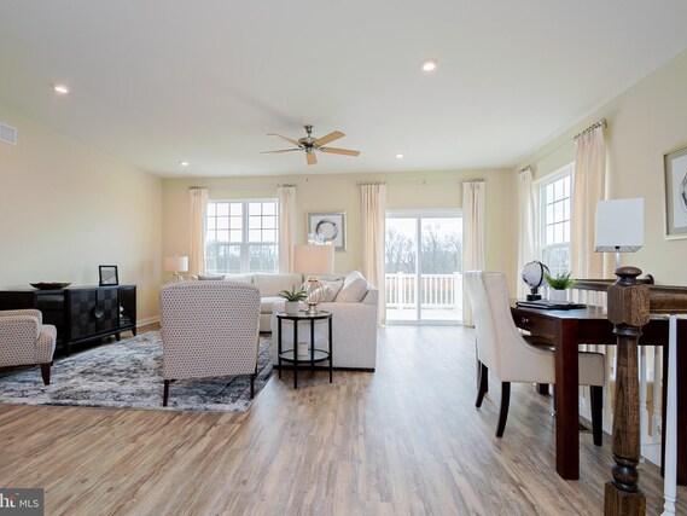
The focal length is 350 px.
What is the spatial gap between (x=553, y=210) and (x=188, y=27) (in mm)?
4591

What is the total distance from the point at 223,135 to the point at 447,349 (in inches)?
151

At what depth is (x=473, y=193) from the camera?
19.4 feet

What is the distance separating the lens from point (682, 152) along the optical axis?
250 centimetres

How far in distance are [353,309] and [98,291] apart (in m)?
3.25

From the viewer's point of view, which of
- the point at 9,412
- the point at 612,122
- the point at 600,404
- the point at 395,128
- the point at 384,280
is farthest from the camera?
the point at 384,280

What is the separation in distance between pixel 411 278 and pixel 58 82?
16.9 feet

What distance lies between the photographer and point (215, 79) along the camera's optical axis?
121 inches

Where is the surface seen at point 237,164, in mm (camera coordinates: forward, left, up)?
(5715, 1711, 1499)

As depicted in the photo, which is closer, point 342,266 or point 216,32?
point 216,32

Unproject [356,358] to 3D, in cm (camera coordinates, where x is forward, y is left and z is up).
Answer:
(347, -13, -98)

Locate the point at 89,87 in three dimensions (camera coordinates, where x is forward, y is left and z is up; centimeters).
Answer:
(323, 230, 155)

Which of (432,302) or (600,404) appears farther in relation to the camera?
(432,302)

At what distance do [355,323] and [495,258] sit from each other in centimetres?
358

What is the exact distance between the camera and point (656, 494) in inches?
64.8

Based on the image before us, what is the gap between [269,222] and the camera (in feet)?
21.5

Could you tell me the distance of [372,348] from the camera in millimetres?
3452

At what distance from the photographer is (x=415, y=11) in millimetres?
2238

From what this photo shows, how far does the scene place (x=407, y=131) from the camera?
14.0ft

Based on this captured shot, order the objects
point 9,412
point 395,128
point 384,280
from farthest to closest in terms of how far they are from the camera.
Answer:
point 384,280, point 395,128, point 9,412

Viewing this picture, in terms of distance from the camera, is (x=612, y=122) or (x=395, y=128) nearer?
(x=612, y=122)

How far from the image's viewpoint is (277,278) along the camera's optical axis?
5983 millimetres

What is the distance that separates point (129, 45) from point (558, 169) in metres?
4.65
